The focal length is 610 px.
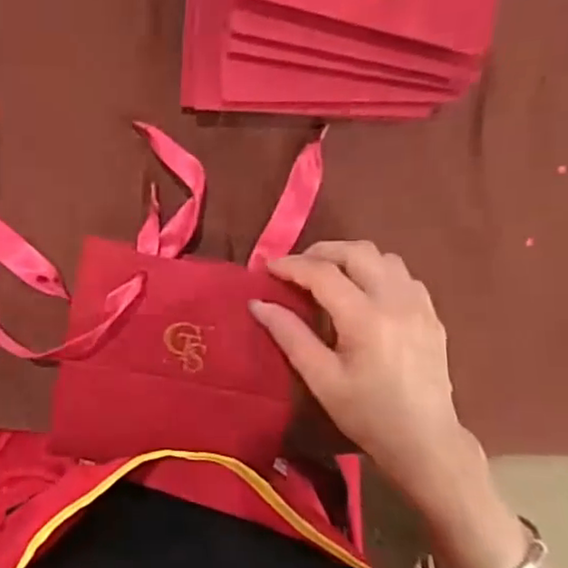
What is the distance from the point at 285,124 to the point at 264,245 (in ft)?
0.26

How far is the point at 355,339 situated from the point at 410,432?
5.0 cm

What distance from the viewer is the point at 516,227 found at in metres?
0.43

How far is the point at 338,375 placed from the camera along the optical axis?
0.33m

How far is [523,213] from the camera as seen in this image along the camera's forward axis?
0.43 metres

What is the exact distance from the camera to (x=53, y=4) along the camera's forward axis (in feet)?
1.10

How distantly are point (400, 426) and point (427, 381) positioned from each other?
26 millimetres

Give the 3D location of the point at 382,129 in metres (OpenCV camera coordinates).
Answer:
(0.058, -0.103, 0.425)

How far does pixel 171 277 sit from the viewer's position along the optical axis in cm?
34.4

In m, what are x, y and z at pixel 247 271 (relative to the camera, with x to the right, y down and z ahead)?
(-0.024, -0.008, 0.352)

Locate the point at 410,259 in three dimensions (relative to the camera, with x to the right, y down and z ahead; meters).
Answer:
(0.076, -0.019, 0.442)

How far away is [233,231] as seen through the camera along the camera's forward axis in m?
0.39

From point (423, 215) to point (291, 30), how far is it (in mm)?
157

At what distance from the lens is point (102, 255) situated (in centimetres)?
33.2

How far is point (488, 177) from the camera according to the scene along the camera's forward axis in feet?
1.40

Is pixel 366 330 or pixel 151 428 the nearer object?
pixel 366 330

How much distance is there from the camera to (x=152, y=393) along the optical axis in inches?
14.32

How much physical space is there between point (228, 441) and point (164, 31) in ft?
0.82

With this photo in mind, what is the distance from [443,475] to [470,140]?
0.21 metres
